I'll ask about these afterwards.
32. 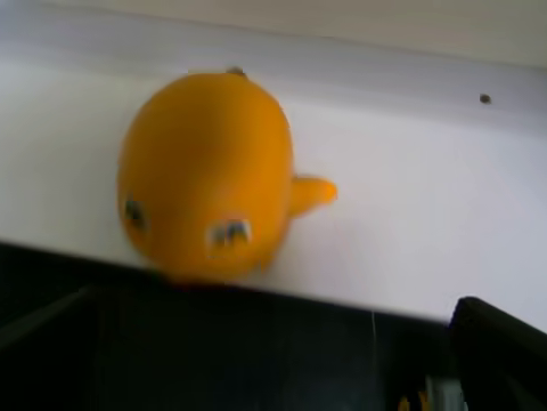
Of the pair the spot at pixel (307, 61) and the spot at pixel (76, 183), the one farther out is the spot at pixel (307, 61).
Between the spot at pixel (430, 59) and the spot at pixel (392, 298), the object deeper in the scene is the spot at pixel (430, 59).
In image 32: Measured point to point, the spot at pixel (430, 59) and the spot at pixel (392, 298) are 184 millimeters apart.
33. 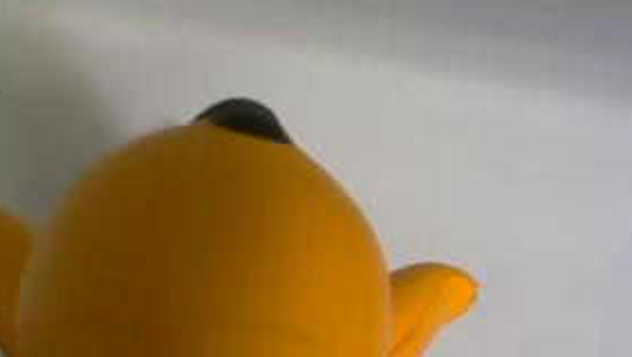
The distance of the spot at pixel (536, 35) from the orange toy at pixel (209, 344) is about 227 millimeters.
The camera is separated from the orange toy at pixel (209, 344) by 72 millimeters.
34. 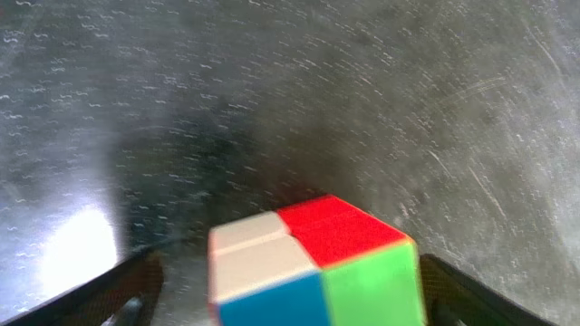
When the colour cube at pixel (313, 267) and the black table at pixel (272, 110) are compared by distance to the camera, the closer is the colour cube.
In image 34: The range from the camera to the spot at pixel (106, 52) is 100 millimeters.
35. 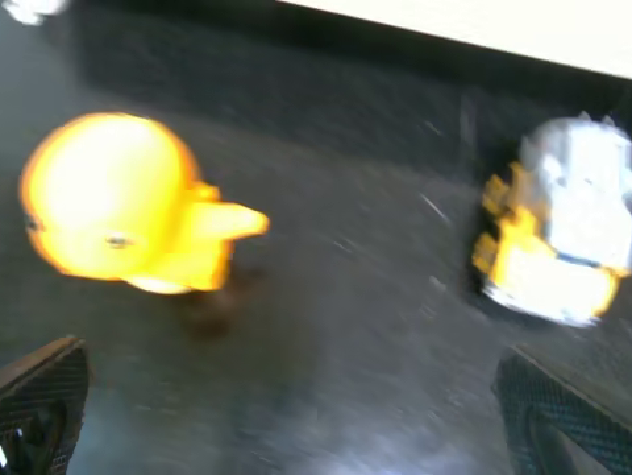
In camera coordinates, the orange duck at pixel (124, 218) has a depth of 156 millimeters.
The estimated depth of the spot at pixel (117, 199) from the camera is 155 millimeters.
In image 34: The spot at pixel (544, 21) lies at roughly 142 millimeters from the camera.
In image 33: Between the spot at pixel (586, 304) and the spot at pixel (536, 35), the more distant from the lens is the spot at pixel (536, 35).
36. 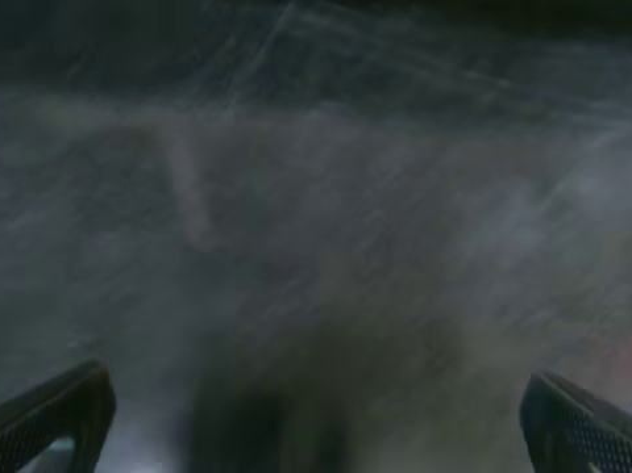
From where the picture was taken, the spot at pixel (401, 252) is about 232 millimeters away.
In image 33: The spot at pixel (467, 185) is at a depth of 243 millimeters.
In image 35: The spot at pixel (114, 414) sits 239 millimeters from the camera.
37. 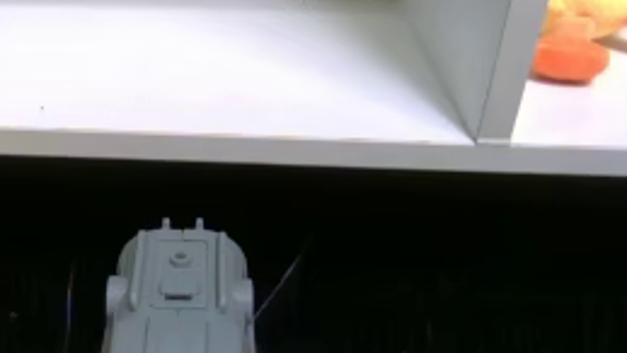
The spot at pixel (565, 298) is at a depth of 398 millimeters.
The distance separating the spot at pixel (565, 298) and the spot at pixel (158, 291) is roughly 222 millimeters.
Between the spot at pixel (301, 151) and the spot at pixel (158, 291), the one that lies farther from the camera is the spot at pixel (301, 151).
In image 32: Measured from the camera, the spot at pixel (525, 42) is 269 millimeters away.
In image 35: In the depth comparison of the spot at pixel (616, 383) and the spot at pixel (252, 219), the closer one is the spot at pixel (252, 219).
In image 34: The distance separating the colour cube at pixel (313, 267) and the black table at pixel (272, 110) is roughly 64 millimeters.
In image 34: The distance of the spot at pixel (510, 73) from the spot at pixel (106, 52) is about 173 millimeters.
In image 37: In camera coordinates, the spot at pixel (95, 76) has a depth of 327 millimeters.
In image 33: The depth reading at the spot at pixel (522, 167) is 249 millimeters.
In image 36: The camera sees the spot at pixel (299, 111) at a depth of 259 millimeters.
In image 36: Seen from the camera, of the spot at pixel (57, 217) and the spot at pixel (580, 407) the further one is the spot at pixel (57, 217).
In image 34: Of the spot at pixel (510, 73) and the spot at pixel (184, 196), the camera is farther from the spot at pixel (510, 73).
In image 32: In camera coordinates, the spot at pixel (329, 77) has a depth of 273 millimeters.
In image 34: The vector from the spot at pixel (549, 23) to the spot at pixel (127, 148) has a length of 198 millimeters.
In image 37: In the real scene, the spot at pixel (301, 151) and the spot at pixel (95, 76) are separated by 99 millimeters, point to point.
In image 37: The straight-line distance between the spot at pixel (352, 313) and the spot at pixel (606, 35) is 160 millimeters.
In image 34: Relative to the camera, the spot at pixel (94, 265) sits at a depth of 105 millimeters.
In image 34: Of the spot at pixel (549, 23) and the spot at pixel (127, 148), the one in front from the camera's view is the spot at pixel (127, 148).
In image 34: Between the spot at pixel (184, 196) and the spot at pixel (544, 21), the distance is 184 millimeters.
